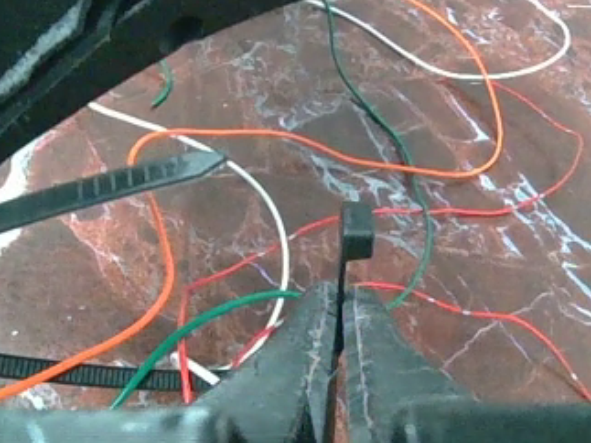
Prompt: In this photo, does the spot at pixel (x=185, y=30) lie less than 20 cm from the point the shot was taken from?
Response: yep

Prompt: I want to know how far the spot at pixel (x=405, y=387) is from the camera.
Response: 8.8 cm

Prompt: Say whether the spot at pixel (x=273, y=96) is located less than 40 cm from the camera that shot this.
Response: yep

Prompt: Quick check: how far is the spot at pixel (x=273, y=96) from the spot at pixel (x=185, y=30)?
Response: 19.7 cm

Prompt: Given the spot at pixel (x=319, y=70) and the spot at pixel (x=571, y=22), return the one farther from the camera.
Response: the spot at pixel (x=571, y=22)

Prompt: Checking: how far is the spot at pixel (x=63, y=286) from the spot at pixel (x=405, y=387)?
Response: 18.1 cm

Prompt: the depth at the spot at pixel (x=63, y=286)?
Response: 24.5 cm

